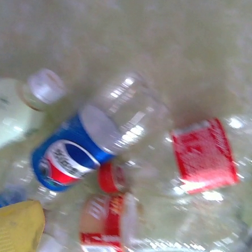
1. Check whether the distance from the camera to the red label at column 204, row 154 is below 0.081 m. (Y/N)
N
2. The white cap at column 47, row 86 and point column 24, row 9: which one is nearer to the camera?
The white cap at column 47, row 86
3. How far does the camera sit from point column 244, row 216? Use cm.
About 24.4 cm
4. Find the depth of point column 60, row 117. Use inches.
About 10.5 in
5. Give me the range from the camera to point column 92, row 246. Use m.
About 0.224 m
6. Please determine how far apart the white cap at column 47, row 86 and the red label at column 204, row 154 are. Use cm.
About 15.4 cm
